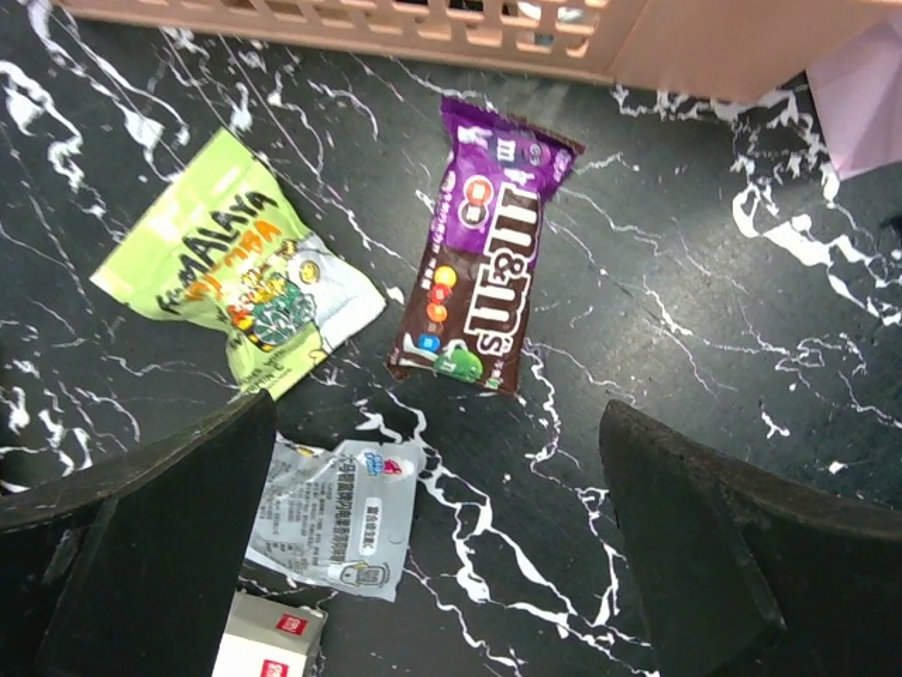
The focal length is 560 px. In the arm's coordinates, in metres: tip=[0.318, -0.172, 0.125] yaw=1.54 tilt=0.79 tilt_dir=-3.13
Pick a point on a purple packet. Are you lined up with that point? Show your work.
Purple packet: at (461, 332)
Going straight down, the gripper lands at: (447, 367)
Error right in the picture: about 0.007 m
Error up in the picture: about 0.016 m
Picture right, in the arm's axes = (cos(yaw), sin(yaw)) = (cos(1.54), sin(1.54)) = (0.031, 1.000)
Picture up, in the arm's axes = (-sin(yaw), cos(yaw)) = (-1.000, 0.031)
Move = error right * picture right + error up * picture up = 0.007 * (0.031, 1.000) + 0.016 * (-1.000, 0.031) = (-0.016, 0.007) m
Target = tip + move = (0.318, -0.172) + (-0.016, 0.007) = (0.302, -0.165) m
Distance to move = sqrt((-0.016)^2 + 0.007^2) = 0.017 m
Lined up (within 0.02 m)? 0.017 < 0.02, so yes
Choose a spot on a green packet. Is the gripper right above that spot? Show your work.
Green packet: at (220, 254)
Going straight down, the gripper lands at: (447, 367)
Error right in the picture: about -0.101 m
Error up in the picture: about 0.049 m
Picture right, in the arm's axes = (cos(yaw), sin(yaw)) = (cos(1.54), sin(1.54)) = (0.031, 1.000)
Picture up, in the arm's axes = (-sin(yaw), cos(yaw)) = (-1.000, 0.031)
Move = error right * picture right + error up * picture up = -0.101 * (0.031, 1.000) + 0.049 * (-1.000, 0.031) = (-0.052, -0.099) m
Target = tip + move = (0.318, -0.172) + (-0.052, -0.099) = (0.266, -0.271) m
Distance to move = sqrt((-0.052)^2 + (-0.099)^2) = 0.112 m
Lined up (within 0.02 m)? 0.112 >= 0.02, so no
